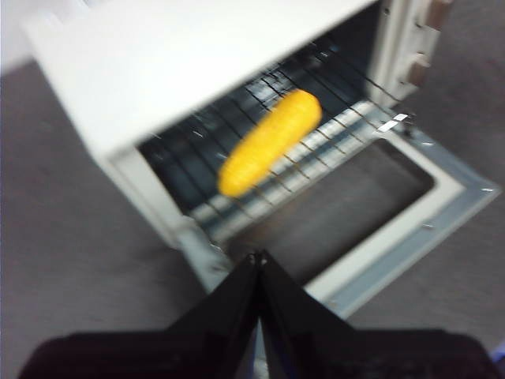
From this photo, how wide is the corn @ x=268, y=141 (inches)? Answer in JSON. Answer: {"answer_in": 1.6}
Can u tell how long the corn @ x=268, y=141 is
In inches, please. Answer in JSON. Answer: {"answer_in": 5.2}
